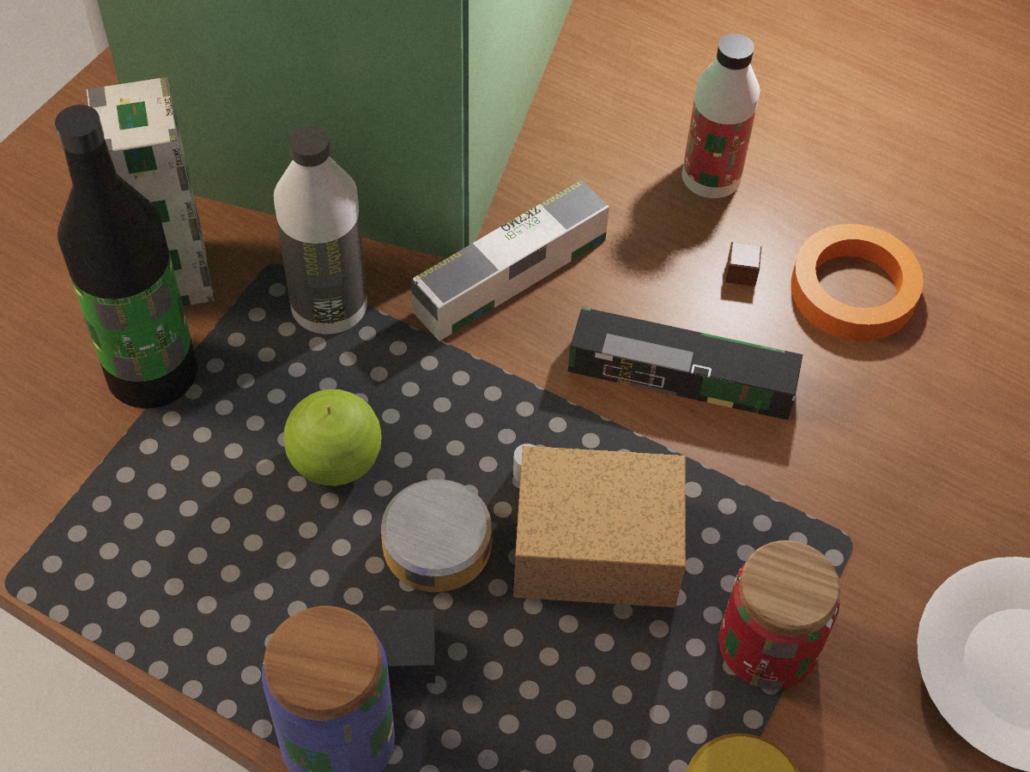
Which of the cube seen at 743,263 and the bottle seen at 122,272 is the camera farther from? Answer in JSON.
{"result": "cube"}
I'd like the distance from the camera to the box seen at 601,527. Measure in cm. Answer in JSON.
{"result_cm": 116}
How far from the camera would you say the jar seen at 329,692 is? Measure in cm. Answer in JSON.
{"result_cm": 100}
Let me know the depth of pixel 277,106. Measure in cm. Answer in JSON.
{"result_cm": 129}
